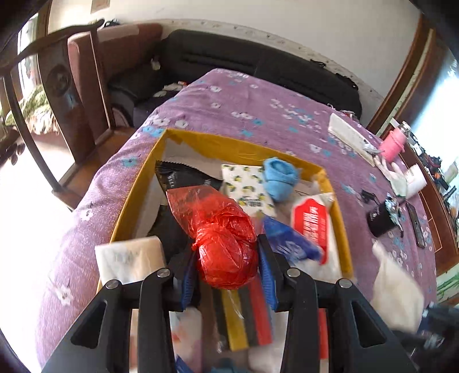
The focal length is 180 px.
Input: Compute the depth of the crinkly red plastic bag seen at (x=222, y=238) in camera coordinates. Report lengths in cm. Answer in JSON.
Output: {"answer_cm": 9.5}
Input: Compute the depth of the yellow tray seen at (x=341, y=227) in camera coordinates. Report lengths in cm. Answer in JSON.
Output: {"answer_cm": 17.7}
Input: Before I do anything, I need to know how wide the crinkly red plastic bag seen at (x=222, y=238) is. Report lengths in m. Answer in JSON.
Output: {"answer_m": 0.039}
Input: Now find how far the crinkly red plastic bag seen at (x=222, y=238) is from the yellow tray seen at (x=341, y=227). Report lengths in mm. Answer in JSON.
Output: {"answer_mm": 161}
